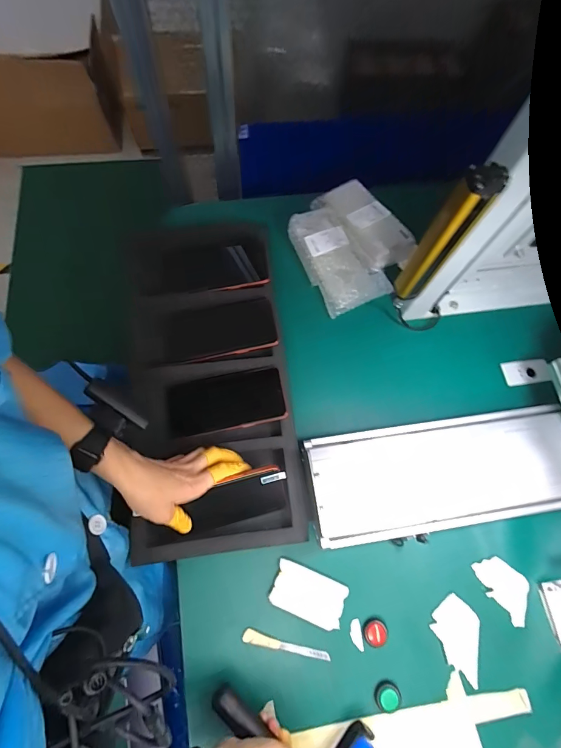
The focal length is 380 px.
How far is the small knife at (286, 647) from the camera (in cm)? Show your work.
Opposite edges: (242, 634), (330, 656)
Real span parallel to the image plane ≈ 11.6 cm
Span in the image = √((330 − 242)² + (656 − 634)²) = 91 px
Depth = focal length × real span ÷ span in the image = 380 × 11.6 ÷ 91 = 48.4 cm
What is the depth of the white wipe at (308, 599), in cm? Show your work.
Opposite edges: (274, 580), (343, 612)
Real span parallel to the image plane ≈ 10.0 cm
Span in the image = √((343 − 274)² + (612 − 580)²) = 76 px
Depth = focal length × real span ÷ span in the image = 380 × 10.0 ÷ 76 = 50.0 cm
